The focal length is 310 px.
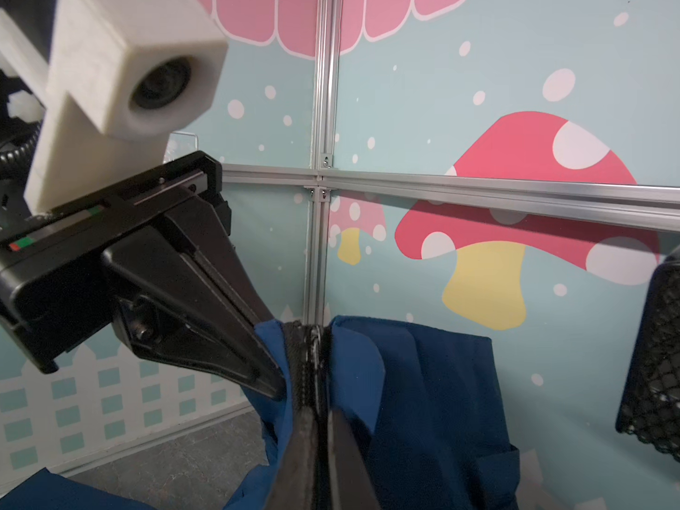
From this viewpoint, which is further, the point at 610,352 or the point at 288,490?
the point at 610,352

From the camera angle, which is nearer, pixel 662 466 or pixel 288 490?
pixel 288 490

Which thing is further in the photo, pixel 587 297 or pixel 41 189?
pixel 587 297

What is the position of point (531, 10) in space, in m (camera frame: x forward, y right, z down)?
(0.342, 0.202, -0.241)

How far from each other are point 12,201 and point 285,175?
1.565ft

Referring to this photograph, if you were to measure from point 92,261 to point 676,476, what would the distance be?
44.4 cm

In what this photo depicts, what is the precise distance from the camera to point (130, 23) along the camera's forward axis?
61mm

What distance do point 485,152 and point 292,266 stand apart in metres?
0.414

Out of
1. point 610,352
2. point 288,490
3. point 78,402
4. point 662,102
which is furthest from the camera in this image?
point 78,402

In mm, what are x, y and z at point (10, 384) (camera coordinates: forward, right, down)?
(433, -487, 178)

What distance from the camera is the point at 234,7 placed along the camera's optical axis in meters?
0.502

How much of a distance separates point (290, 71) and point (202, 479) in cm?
64.8

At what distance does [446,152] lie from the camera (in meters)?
0.435

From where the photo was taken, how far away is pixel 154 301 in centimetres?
11.0

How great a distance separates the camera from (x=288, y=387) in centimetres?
11.4

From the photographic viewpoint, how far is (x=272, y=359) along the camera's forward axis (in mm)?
118

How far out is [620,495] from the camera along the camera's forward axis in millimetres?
311

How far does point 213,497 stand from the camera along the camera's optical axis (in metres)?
0.424

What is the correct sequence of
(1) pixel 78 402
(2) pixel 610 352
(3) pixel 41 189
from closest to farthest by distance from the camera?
1. (3) pixel 41 189
2. (2) pixel 610 352
3. (1) pixel 78 402

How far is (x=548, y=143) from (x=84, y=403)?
743mm

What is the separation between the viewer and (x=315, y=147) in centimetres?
62.6

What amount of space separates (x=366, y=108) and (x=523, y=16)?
24.8 cm

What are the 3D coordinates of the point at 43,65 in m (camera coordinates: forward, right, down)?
(0.073, -0.073, -0.044)
